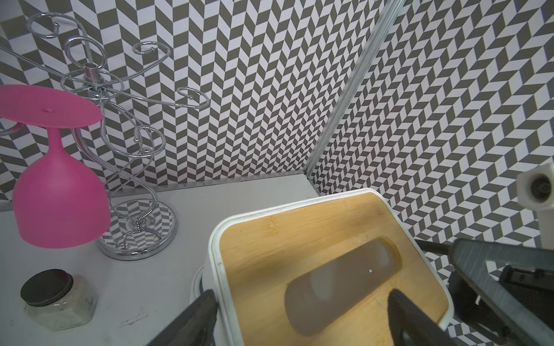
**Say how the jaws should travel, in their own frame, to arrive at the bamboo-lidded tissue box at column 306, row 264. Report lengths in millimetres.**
right by 12, down by 21 and forward by 34

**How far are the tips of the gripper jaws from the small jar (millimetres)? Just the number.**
385

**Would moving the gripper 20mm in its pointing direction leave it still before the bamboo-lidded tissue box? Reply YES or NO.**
YES.

